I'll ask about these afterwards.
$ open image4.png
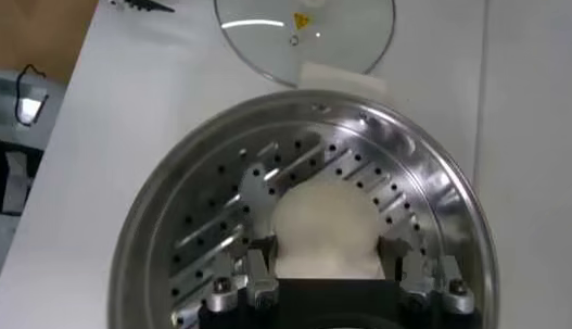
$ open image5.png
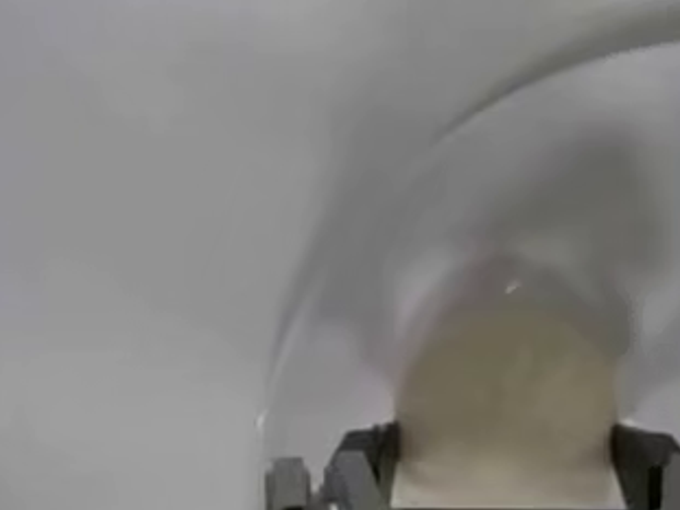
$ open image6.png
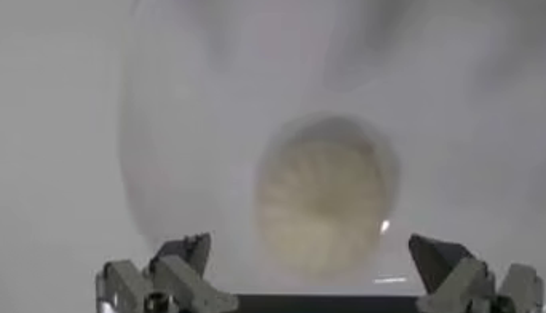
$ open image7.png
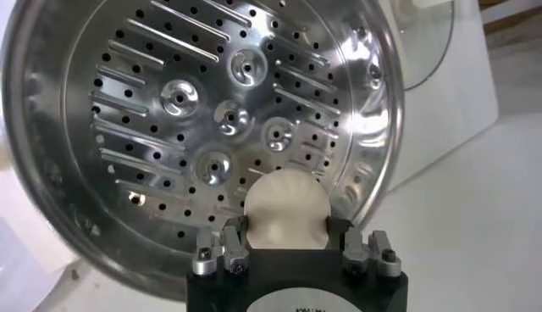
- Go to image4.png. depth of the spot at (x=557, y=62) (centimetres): 58.9
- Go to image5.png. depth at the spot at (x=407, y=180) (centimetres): 23.2
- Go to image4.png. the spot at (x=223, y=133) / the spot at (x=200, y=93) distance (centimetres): 23.8
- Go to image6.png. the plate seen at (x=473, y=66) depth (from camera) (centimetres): 31.5
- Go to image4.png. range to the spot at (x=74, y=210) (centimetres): 46.7
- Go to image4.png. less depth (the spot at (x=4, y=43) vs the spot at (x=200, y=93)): spot at (x=200, y=93)
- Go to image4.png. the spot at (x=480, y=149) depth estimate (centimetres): 53.4
